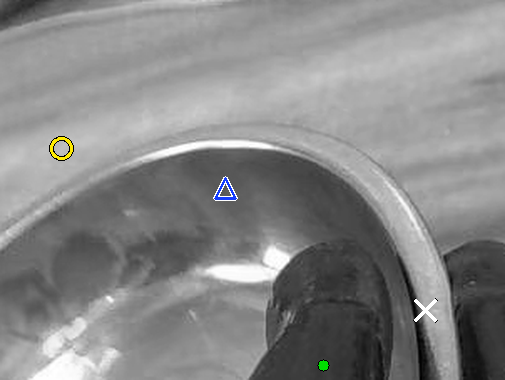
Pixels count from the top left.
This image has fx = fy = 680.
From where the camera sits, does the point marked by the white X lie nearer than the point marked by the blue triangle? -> yep
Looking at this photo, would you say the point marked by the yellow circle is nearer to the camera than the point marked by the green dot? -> nope
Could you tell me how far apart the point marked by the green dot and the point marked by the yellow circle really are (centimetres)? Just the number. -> 21.6
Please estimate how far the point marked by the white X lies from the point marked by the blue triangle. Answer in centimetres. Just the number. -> 7.6
